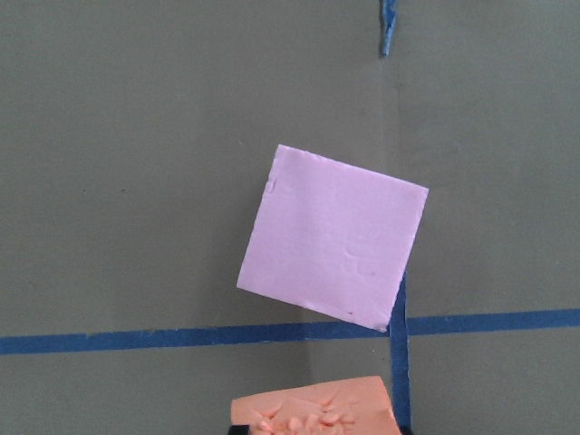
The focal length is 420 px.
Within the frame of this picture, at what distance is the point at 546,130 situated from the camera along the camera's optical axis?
0.734 feet

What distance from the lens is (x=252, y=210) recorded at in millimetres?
225

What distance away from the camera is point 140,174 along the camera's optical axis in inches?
8.83

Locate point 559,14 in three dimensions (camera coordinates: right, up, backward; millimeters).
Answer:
(143, 109, -222)

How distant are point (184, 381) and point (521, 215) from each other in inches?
7.98

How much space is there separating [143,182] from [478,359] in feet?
0.67

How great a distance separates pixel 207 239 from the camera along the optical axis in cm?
22.6

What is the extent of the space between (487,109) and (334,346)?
0.15m

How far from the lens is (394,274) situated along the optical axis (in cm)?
16.6

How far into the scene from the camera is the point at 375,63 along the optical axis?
0.22m

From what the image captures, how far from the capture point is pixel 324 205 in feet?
0.54

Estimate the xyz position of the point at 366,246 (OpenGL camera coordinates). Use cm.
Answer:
(3.0, -1.1, -16.5)

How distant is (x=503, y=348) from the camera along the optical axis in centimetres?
22.8

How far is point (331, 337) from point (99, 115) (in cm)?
17.2

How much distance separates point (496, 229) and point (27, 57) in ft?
0.87

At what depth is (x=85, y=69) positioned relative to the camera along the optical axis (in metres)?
0.22

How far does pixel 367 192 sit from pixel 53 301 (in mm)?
178

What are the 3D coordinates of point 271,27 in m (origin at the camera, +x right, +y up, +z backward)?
(-0.010, 0.101, -0.222)
